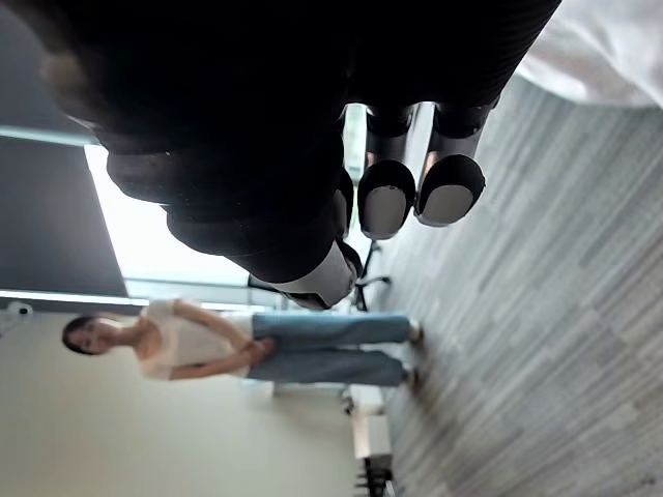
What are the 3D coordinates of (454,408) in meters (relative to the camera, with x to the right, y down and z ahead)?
(0.505, 0.572, 1.202)

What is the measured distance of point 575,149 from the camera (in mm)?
785

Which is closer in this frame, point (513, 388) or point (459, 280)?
point (513, 388)

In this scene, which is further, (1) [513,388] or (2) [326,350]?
(2) [326,350]

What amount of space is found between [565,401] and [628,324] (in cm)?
25.1

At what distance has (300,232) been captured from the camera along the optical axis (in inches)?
2.63

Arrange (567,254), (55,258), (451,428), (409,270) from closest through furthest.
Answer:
(567,254), (451,428), (409,270), (55,258)

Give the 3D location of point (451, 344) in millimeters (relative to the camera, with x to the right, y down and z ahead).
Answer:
(514, 339, 1254)

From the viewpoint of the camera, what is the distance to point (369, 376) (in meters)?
1.443

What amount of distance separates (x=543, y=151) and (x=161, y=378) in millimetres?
1577

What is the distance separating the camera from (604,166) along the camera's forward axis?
0.709 m

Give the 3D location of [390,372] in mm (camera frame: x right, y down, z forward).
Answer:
(314, 527, 1463)

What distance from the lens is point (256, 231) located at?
61 millimetres

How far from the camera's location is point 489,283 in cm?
106.2

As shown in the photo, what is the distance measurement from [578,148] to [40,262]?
3.002 meters

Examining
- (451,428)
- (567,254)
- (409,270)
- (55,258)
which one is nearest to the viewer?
(567,254)

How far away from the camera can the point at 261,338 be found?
136.1 centimetres

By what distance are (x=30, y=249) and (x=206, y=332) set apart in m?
1.749

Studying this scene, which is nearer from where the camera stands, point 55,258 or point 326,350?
point 326,350

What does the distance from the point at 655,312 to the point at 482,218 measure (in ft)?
1.928

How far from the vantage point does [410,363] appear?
158.5cm

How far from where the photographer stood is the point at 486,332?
3.487 feet

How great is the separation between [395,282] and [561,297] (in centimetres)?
106.7
